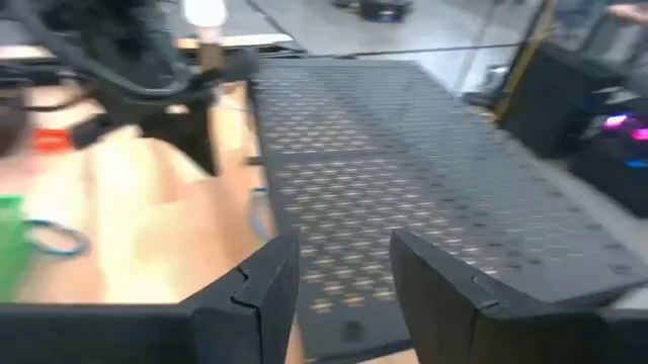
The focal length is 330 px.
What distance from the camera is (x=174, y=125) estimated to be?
0.30 m

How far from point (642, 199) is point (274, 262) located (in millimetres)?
2429

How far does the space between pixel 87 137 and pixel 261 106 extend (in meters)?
0.15

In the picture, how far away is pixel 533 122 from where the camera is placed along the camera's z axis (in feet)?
6.83

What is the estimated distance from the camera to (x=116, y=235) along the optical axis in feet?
1.08

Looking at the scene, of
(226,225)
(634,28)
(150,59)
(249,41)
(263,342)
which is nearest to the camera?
(263,342)

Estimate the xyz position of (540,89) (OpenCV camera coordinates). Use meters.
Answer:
(1.349, -0.582, 2.002)

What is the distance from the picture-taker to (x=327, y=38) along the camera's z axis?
10.744ft

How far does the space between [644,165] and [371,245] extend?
7.463 feet

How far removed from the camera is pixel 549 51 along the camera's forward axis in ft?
6.43

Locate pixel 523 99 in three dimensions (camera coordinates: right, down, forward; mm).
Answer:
(1308, -544, 2099)

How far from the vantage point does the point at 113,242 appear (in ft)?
1.06

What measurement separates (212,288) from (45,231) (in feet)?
1.19

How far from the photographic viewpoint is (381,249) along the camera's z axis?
0.20 m

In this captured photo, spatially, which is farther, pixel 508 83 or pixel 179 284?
pixel 508 83

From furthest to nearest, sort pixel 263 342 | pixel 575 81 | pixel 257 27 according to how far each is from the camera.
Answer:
1. pixel 257 27
2. pixel 575 81
3. pixel 263 342

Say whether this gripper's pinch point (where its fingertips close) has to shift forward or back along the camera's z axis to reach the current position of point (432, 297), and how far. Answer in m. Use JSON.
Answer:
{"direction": "back", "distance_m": 0.032}

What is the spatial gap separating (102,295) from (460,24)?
16.086 ft

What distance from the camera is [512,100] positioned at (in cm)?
216.5

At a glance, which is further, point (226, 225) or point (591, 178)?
point (591, 178)

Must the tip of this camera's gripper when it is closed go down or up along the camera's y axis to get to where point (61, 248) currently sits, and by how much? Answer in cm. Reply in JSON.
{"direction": "down", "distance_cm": 4.3}

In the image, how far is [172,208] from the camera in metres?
0.36

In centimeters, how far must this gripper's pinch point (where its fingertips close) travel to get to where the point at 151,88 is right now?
19.6

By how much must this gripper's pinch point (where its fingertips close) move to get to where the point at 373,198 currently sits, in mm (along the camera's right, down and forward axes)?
(26, -8, 121)

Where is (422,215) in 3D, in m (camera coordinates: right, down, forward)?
(0.069, 0.022, 0.222)

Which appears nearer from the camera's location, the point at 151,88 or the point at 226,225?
the point at 151,88

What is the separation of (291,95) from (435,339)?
0.27 metres
